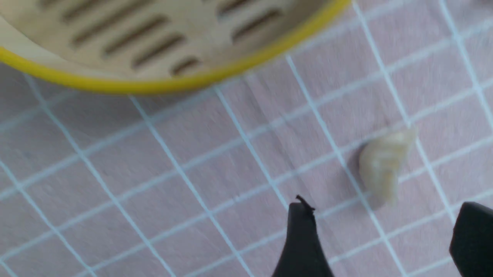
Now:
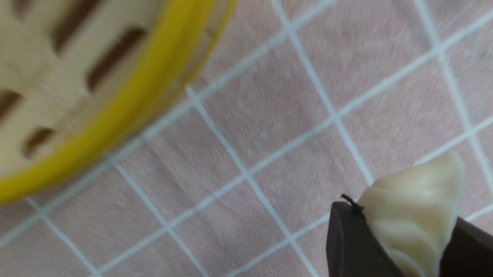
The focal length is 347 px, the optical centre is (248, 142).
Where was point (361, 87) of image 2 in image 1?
[407, 54]
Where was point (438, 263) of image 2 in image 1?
on the gripper
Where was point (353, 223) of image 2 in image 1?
on the gripper
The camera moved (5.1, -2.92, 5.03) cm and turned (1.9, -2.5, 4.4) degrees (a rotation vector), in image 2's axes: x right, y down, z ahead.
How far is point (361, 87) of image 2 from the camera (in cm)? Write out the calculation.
In image 1: (407, 54)
Lens distortion: small
With the camera's turn undone = (407, 54) rotated by (-1.9, 2.5, -4.4) degrees = (417, 52)
Parallax in x = 417 − 361 = 56 px
Pixels from centre = 417 − 248 = 169 px
Depth = (focal length × move right − pixels from centre × move ahead) / parallax = (347 × 5.1 − 169 × 5.03) / 56 = (1769.7 − 850.07) / 56 = 919.63 / 56 = 16.4 cm
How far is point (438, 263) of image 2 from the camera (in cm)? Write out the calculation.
In image 1: it moves with the camera, so can't triangulate
Depth by eye ≈ 9.6 cm
